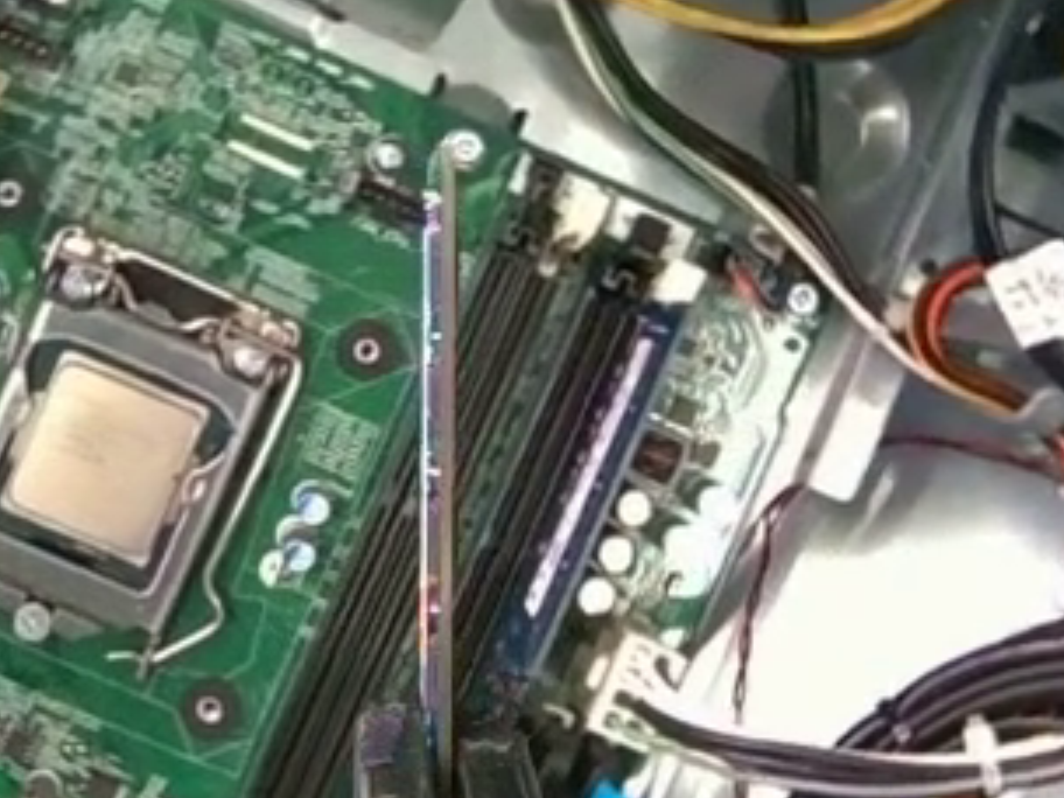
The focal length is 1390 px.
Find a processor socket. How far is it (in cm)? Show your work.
Pixel: (120, 463)
Edge pixels: (61, 626), (195, 276)
Size in the image = √((195 − 61)² + (626 − 276)²) = 375 px
Real size ≈ 7.1 cm
Distance from the camera = focal length × real size / size in the image = 1390 × 7.1 / 375 = 26.3 cm
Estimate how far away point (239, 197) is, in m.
0.27
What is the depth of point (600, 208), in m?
0.26
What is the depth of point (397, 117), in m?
0.27
